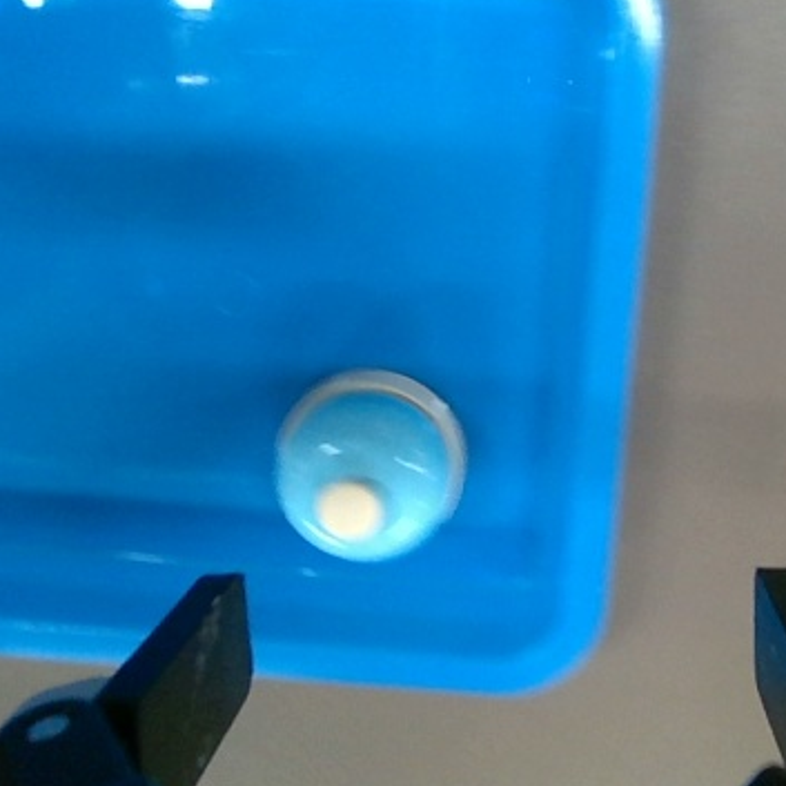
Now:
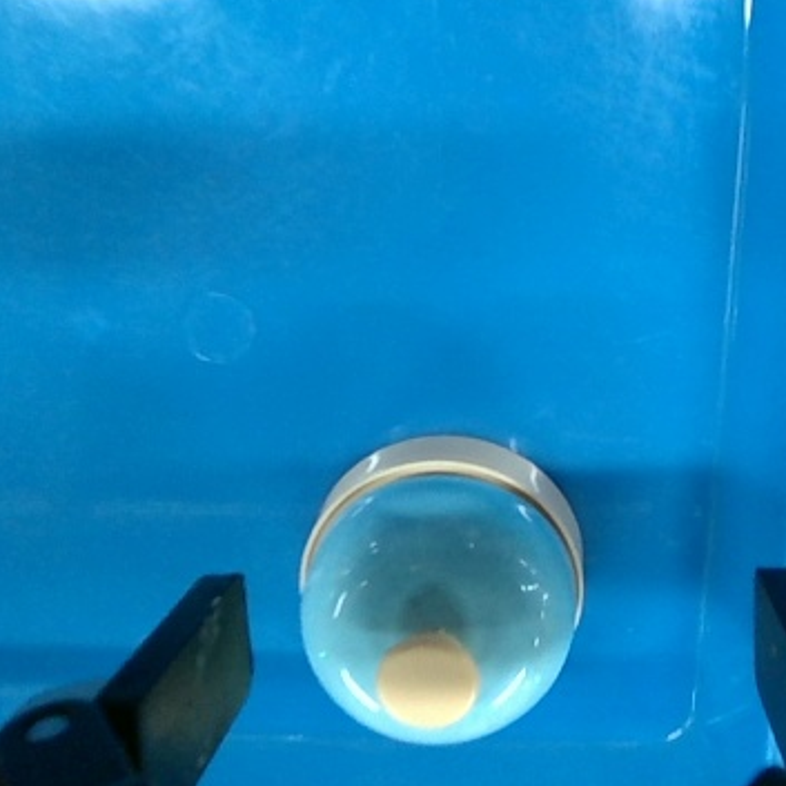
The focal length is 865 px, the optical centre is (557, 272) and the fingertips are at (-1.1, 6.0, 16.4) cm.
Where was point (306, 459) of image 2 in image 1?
[284, 378]
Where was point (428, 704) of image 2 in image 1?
[351, 528]
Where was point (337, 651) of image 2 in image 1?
[297, 494]
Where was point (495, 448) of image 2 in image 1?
[406, 378]
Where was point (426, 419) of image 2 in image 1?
[365, 357]
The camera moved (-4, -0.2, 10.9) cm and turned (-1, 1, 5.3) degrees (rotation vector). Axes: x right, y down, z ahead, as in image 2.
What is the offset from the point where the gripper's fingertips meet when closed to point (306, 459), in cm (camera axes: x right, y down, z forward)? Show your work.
Same point in image 1: (284, 378)
Lens distortion: small
Corrected for the turn = (284, 378) rotated by (1, -1, -5.3) degrees = (278, 389)
Disparity in y = 389 − 459 = -70 px
Pixels from centre = 389 − 272 = 117 px
Depth = (focal length × move down − pixels from centre × move ahead) / disparity = (865 × (-0.2) − 117 × 10.9) / (-70) = (-173 − 1275.3) / (-70) = -1448.3 / (-70) = 20.7 cm
Right of the camera = (x − centre x) × depth / focal length = (306 − 557) × 20.7 / 865 = -6.0 cm
Down from the camera = (y − centre y) × depth / focal length = (459 − 272) × 20.7 / 865 = 4.5 cm
Offset = (right, down, depth) − fingertips = (-6.0, 4.5, 20.7) − (-1.1, 6.0, 16.4) = (-4.9, -1.5, 4.3) cm
Between the fingers? no
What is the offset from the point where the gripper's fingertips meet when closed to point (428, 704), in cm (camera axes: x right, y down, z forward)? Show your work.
Same point in image 1: (351, 528)
Lens distortion: small
Corrected for the turn = (351, 528) rotated by (1, -1, -5.3) degrees = (360, 531)
Disparity in y = 531 − 704 = -173 px
Pixels from centre = 531 − 272 = 259 px
Depth = (focal length × move down − pixels from centre × move ahead) / disparity = (865 × (-0.2) − 259 × 10.9) / (-173) = (-173 − 2823.1) / (-173) = -2996.1 / (-173) = 17.3 cm
Right of the camera = (x − centre x) × depth / focal length = (428 − 557) × 17.3 / 865 = -2.6 cm
Down from the camera = (y − centre y) × depth / focal length = (704 − 272) × 17.3 / 865 = 8.6 cm
Offset = (right, down, depth) − fingertips = (-2.6, 8.6, 17.3) − (-1.1, 6.0, 16.4) = (-1.5, 2.6, 0.9) cm
Between the fingers? no
